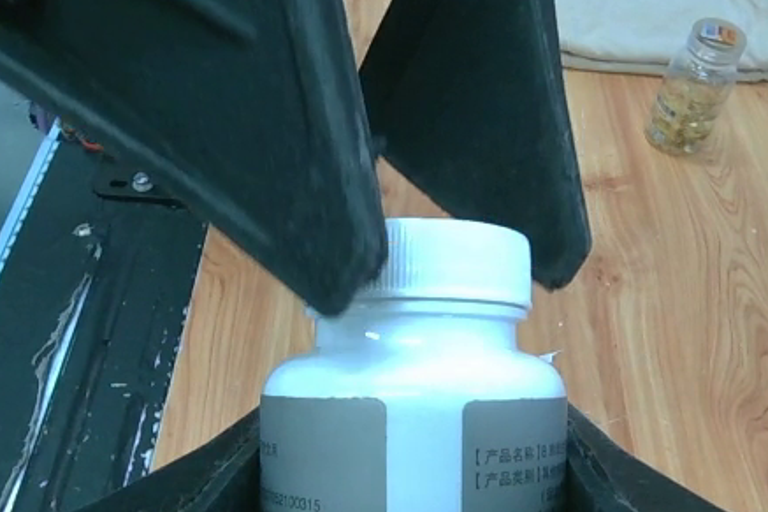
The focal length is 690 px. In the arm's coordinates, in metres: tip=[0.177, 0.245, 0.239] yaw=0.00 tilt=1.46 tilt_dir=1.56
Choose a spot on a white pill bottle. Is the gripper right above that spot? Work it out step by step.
White pill bottle: at (413, 482)
Spot straight below the gripper: (420, 411)
Offset right in the picture ≈ -0.004 m
Offset up in the picture ≈ -0.034 m
Picture right, in the arm's axes = (cos(yaw), sin(yaw)) = (cos(0.00), sin(0.00)) = (1.000, 0.000)
Picture up, in the arm's axes = (-sin(yaw), cos(yaw)) = (0.000, 1.000)
Move = offset right × picture right + offset up × picture up = -0.004 × (1.000, 0.000) + (-0.034) × (0.000, 1.000) = (-0.004, -0.034) m
Target = tip + move = (0.177, 0.245) + (-0.004, -0.034) = (0.173, 0.211) m
Distance to move = √((-0.004)² + (-0.034)²) = 0.034 m
Lined up (within 0.02 m)? 0.034 ≥ 0.02, so no
